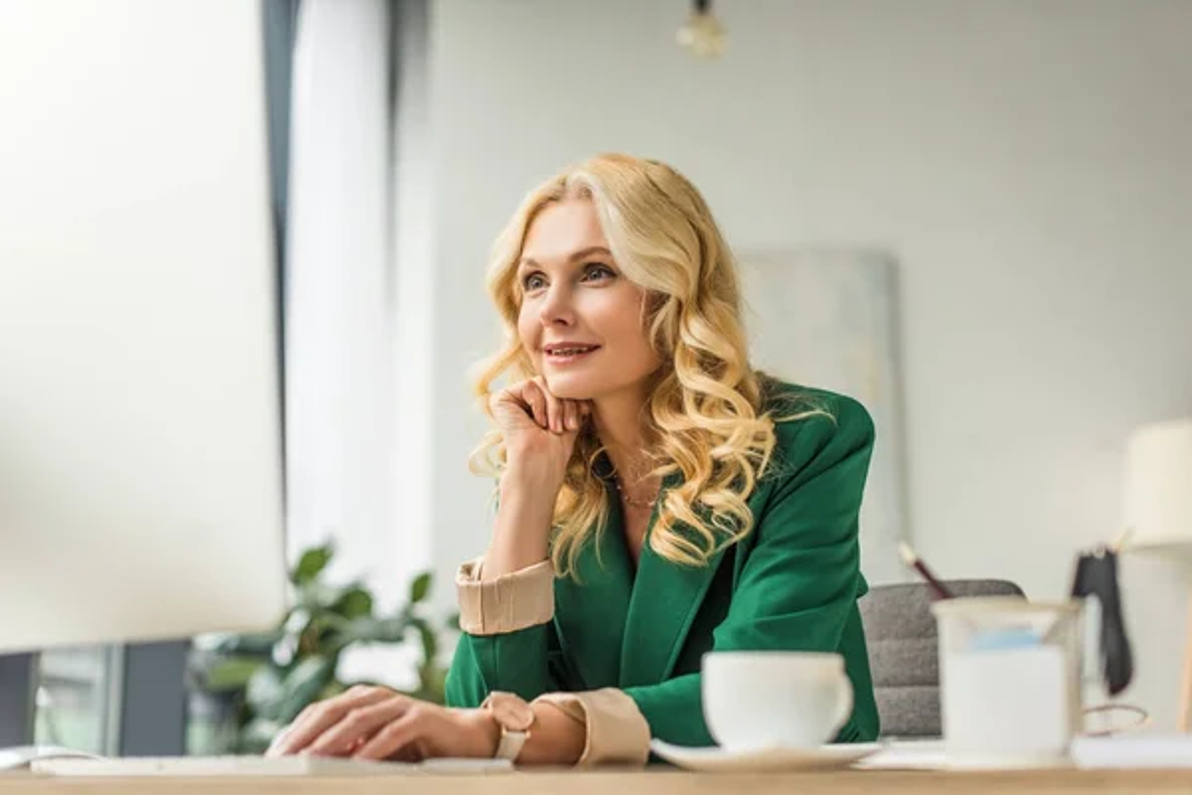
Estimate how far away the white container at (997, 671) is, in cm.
150.9
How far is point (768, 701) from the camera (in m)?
1.510
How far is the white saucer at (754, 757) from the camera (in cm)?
145.7
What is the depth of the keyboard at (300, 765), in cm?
149.4
